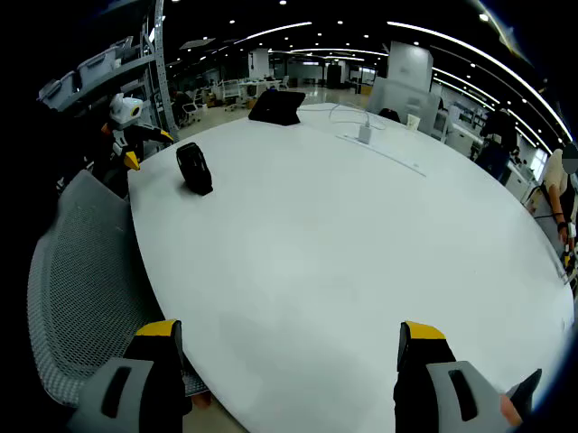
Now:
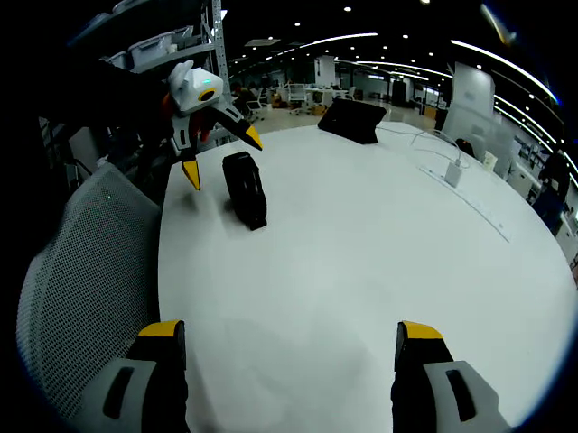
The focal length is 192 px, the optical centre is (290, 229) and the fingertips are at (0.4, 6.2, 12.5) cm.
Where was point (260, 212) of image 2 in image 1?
[207, 182]
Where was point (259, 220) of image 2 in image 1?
[206, 187]
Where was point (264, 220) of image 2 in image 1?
[210, 187]
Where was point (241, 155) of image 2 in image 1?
[189, 145]
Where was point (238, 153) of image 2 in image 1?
[187, 144]
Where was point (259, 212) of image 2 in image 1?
[207, 182]
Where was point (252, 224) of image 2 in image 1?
[201, 190]
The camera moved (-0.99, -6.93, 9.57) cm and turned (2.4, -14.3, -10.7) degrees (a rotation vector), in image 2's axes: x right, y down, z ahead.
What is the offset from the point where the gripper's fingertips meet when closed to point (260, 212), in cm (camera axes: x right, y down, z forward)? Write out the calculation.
Same point in image 1: (207, 182)
Lens distortion: too large to triangulate
Estimated depth ≈ 25.7 cm
Right of the camera = (x − centre x) × depth / focal length = (260 − 290) × 25.7 / 192 = -4.0 cm
Down from the camera = (y − centre y) × depth / focal length = (212 − 229) × 25.7 / 192 = -2.3 cm
Offset = (right, down, depth) − fingertips = (-4.0, -2.3, 25.7) − (0.4, 6.2, 12.5) = (-4.4, -8.5, 13.2) cm
Is that point where the fingertips would close? no
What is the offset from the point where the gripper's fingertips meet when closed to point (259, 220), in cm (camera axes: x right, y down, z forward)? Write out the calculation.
Same point in image 1: (206, 187)
Lens distortion: too large to triangulate
Estimated depth ≈ 25.9 cm
Right of the camera = (x − centre x) × depth / focal length = (259 − 290) × 25.9 / 192 = -4.2 cm
Down from the camera = (y − centre y) × depth / focal length = (220 − 229) × 25.9 / 192 = -1.2 cm
Offset = (right, down, depth) − fingertips = (-4.2, -1.2, 25.9) − (0.4, 6.2, 12.5) = (-4.6, -7.4, 13.4) cm
Is that point where the fingertips would close? no
